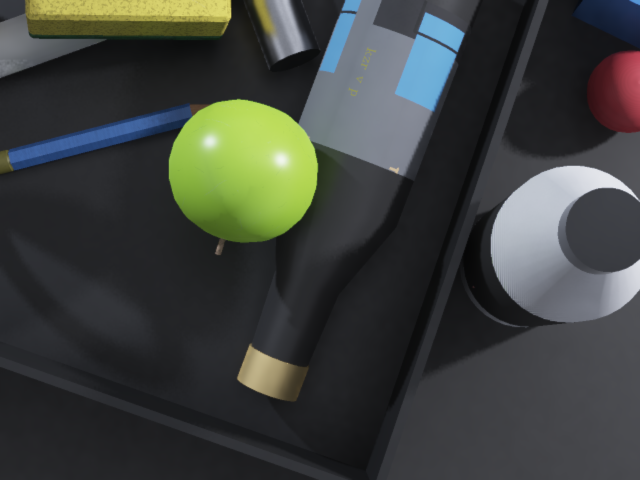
From the camera, how far is the spot at (3, 340)? Give it in centimetres.
55.1 centimetres
What depth does the camera see the spot at (53, 317) at? Give it in centimetres.
55.3 centimetres
From the camera, how far is the pencil at (97, 137)? Give it in centimetres.
55.1 centimetres
What's the range from the camera to the spot at (331, 270)? Give it in centimetres.
51.2 centimetres
The bottle at (358, 167) — depth? Give it in centimetres.
49.8 centimetres
